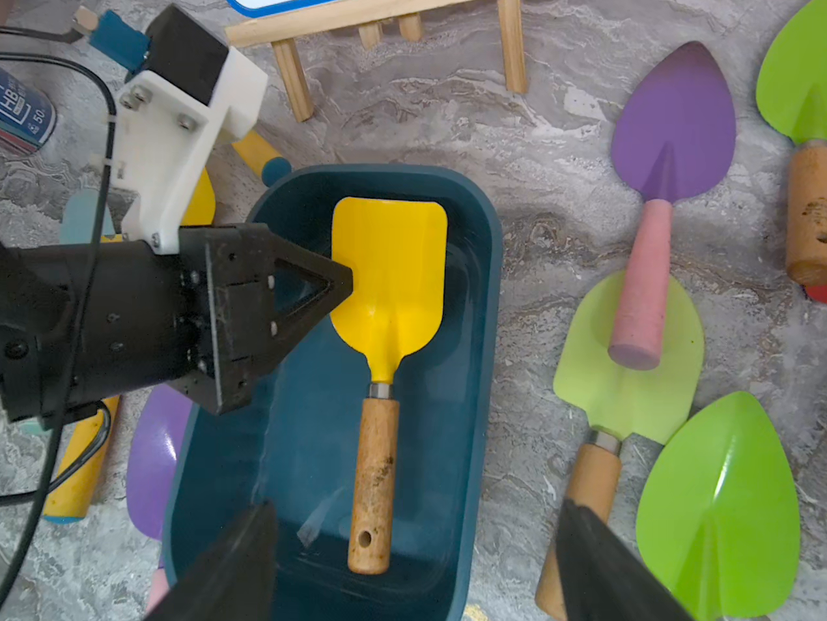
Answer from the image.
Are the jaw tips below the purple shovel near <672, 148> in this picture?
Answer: Yes
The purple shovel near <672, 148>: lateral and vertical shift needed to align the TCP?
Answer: Right 6.7 inches, up 1.2 inches
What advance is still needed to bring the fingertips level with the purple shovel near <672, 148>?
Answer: 9.4 inches
